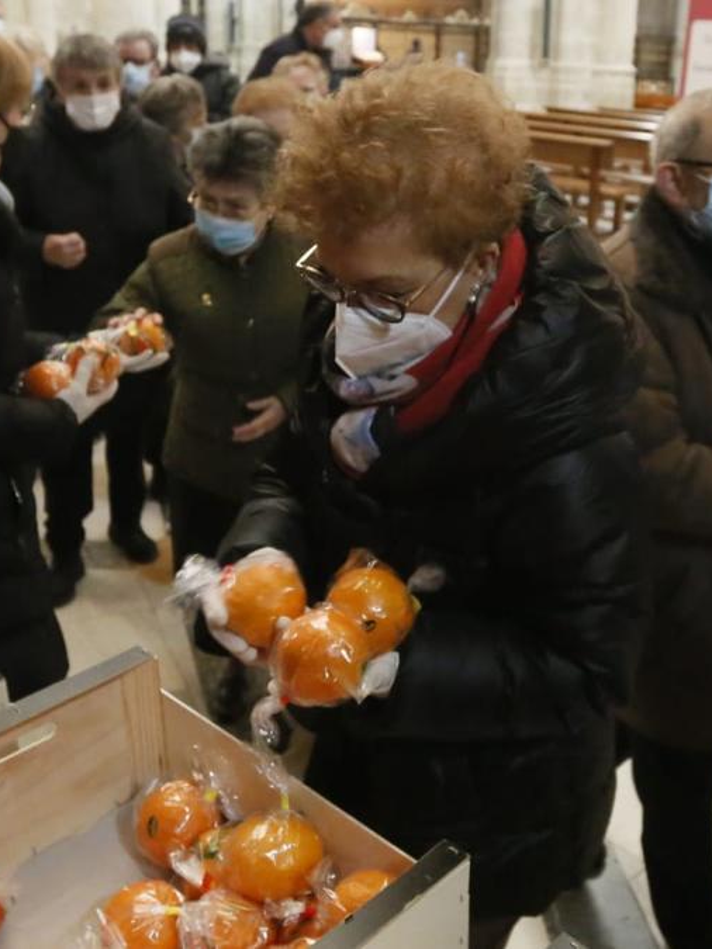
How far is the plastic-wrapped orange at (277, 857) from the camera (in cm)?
134.6
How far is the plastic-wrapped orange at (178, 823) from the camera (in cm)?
145.7
